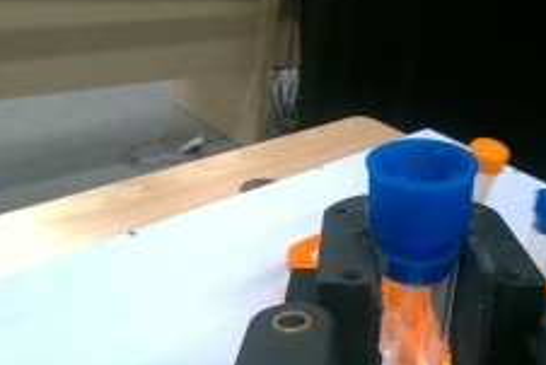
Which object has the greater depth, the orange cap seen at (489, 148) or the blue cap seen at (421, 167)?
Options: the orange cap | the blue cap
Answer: the orange cap
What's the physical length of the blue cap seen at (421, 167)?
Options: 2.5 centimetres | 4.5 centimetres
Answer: 2.5 centimetres
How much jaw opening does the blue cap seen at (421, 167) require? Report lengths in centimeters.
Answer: 1.6 centimetres
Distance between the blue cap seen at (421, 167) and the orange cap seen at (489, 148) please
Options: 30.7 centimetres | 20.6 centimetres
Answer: 20.6 centimetres
